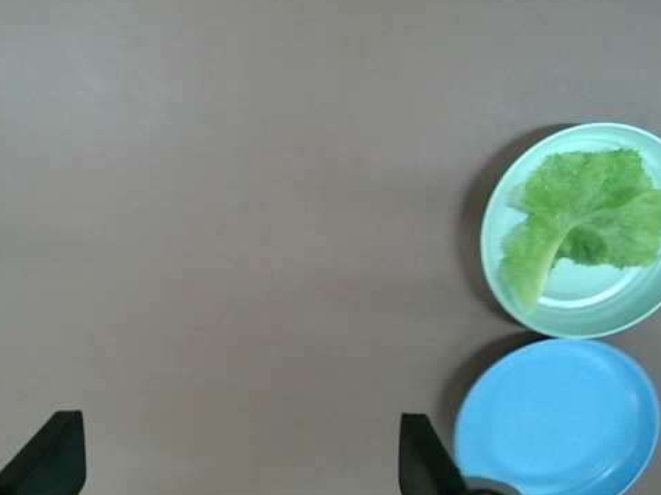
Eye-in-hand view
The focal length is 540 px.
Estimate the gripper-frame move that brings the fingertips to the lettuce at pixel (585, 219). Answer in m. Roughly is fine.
right by 0.29 m; up by 0.05 m; forward by 0.32 m
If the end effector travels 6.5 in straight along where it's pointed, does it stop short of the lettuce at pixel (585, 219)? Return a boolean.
true
